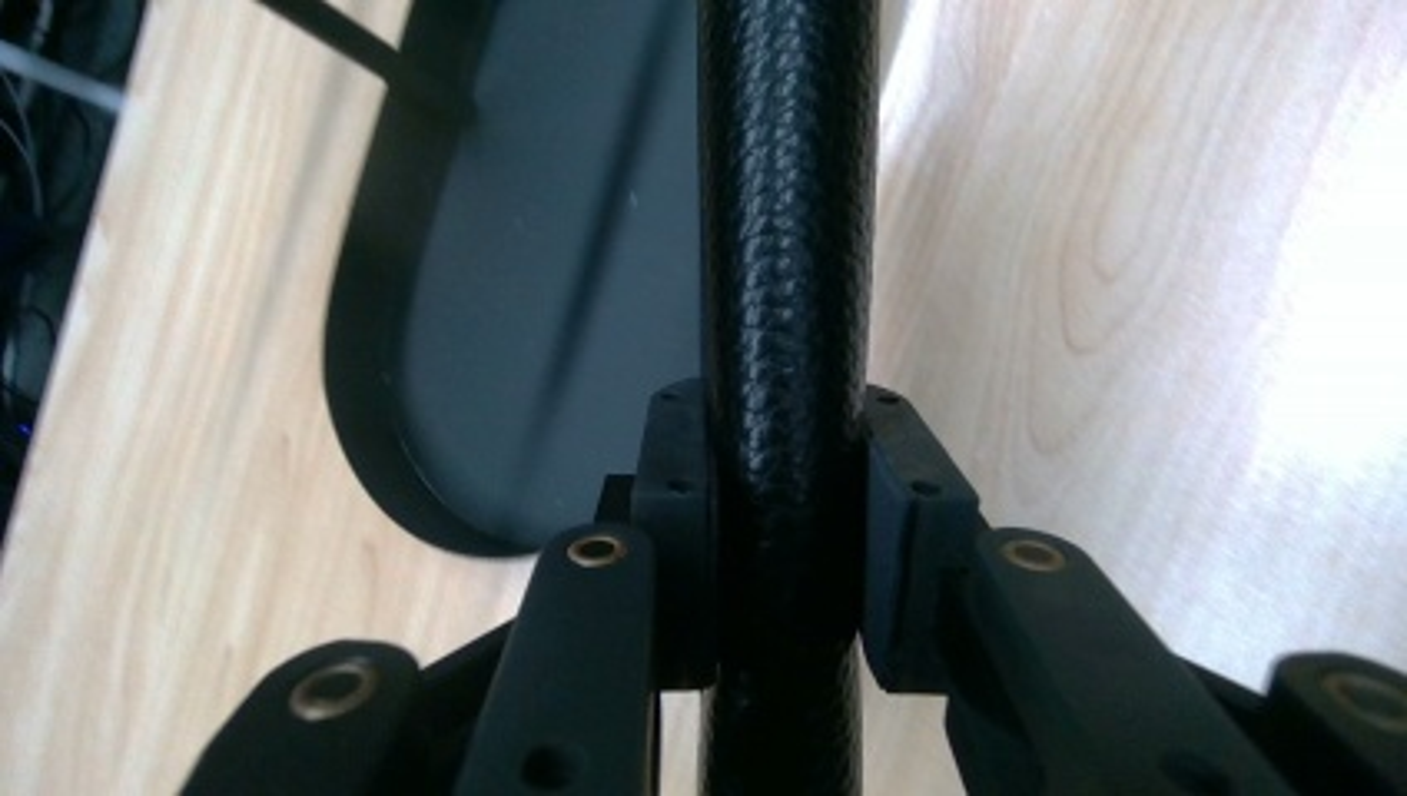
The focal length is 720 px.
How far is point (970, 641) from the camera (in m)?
0.070
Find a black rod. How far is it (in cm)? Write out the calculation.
Pixel: (784, 213)
Edges: (708, 398), (861, 398)
Span in the image = 861 - 708 = 153 px
Real span ≈ 1.9 cm
Distance from the camera = focal length * real span / span in the image = 720 * 1.9 / 153 = 8.9 cm
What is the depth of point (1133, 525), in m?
0.194
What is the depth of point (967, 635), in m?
0.071
